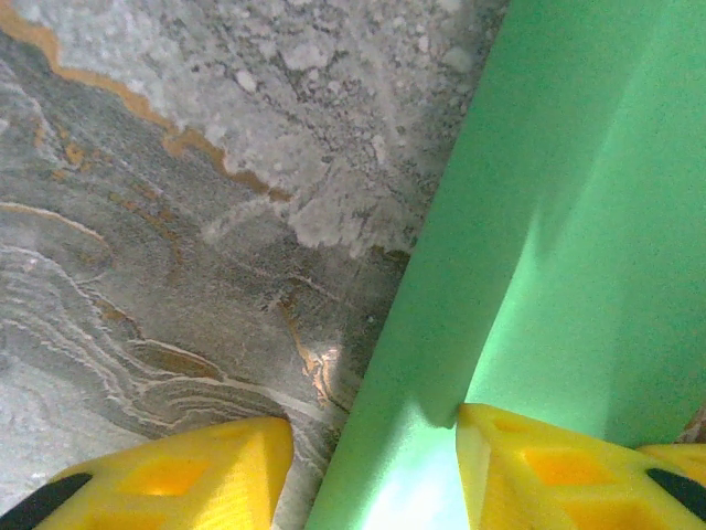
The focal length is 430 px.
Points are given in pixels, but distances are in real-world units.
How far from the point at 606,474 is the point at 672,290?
49mm

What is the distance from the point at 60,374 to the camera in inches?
2.94

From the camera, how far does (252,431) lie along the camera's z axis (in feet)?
0.252

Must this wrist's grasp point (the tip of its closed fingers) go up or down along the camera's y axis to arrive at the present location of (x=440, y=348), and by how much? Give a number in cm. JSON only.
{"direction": "up", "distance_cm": 1.9}

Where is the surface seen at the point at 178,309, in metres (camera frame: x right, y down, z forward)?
(-0.031, 0.007, 0.073)

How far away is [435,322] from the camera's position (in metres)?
0.083

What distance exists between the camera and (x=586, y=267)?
0.085 meters

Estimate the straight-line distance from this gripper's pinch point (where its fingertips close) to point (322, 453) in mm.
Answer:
11

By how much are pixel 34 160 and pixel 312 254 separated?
1.66 inches

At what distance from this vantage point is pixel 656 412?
0.352ft

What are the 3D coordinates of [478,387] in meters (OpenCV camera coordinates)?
(0.026, 0.026, 0.093)

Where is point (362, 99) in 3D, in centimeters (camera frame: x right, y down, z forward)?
(0.1, -2.5, 6.4)

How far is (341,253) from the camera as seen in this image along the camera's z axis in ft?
0.244

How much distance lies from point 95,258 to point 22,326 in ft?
0.058

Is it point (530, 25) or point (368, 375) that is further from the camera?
point (368, 375)

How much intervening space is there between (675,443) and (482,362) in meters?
0.068

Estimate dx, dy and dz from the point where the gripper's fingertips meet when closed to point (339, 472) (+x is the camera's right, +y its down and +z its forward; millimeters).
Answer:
(-6, 11, 4)

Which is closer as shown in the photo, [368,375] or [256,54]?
[256,54]

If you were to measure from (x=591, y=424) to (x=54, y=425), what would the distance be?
0.116 meters

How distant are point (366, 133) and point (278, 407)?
55 mm

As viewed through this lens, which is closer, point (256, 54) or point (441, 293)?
point (256, 54)

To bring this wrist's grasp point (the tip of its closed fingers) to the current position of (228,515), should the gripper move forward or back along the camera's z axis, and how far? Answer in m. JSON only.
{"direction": "back", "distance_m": 0.030}

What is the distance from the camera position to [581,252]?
83mm

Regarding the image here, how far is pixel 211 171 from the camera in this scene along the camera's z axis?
2.56 inches

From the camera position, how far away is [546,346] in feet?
0.301
